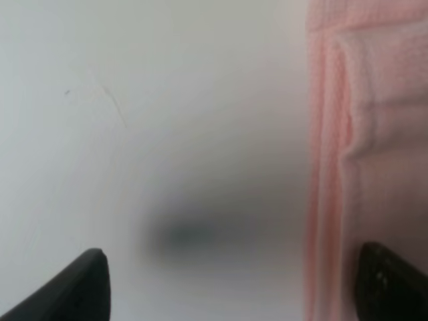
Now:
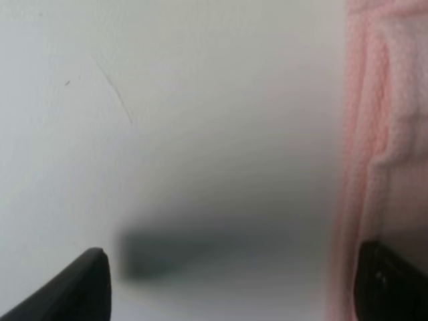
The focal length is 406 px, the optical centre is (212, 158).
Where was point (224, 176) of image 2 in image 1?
[209, 172]
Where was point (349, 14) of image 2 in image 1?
[311, 34]
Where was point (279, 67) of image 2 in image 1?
[256, 78]
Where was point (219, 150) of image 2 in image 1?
[205, 149]
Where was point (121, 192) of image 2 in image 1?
[118, 189]
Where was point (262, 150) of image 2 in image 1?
[242, 149]
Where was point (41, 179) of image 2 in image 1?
[44, 179]
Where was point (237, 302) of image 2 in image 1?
[221, 288]
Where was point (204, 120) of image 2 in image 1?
[192, 123]
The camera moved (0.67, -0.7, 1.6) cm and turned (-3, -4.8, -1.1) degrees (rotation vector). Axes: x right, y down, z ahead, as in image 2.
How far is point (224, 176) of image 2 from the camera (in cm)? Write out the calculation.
Match in image 1: (209, 172)
Lens distortion: small
Without the rotation = (209, 172) rotated by (3, 4.8, 1.1) degrees = (243, 151)
Parallax in y = 151 - 176 = -25 px
Pixels from centre = 151 - 158 = -7 px
Depth = (focal length * move down - pixels from centre * move ahead) / parallax = (406 * (-0.7) - (-7) * 1.6) / (-25) = (-284.2 - (-11.2)) / (-25) = -273 / (-25) = 10.9 cm
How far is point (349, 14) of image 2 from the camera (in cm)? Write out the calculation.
Match in image 1: (311, 34)
Lens distortion: small
Without the rotation = (311, 34) rotated by (3, 4.8, 1.1) degrees = (353, 9)
Parallax in y = 9 - 14 = -5 px, too small to triangulate
Depth by eye: about 9.7 cm
